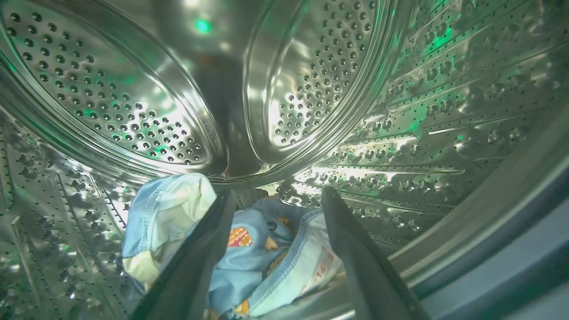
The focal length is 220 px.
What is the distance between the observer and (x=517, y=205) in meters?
0.08

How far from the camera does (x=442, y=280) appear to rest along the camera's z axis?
100mm

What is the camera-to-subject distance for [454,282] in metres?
0.10

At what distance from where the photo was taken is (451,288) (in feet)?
0.31

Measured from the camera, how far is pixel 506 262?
0.08 metres

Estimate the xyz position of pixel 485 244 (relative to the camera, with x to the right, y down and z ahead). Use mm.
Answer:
(86, 38, 89)

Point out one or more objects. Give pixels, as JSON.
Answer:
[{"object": "drum", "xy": [134, 110]}]

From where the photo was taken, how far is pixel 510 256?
0.265ft

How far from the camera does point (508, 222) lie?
0.08 meters

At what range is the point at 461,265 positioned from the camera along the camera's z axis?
3.72 inches
